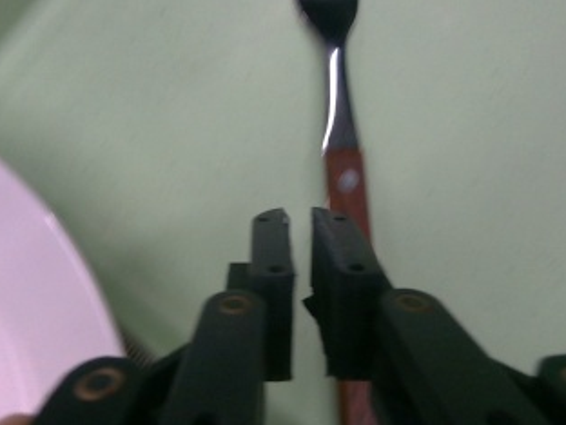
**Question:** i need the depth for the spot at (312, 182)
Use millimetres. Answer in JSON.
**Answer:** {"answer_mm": 147}

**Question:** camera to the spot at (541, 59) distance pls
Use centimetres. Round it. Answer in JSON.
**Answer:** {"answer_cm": 16}

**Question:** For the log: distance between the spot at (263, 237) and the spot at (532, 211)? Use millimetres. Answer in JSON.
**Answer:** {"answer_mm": 116}

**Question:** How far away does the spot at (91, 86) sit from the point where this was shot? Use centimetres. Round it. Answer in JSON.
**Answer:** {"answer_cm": 15}

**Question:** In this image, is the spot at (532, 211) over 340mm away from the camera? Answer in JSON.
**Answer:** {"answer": false}

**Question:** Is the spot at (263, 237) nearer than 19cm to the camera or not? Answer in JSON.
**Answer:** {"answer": true}

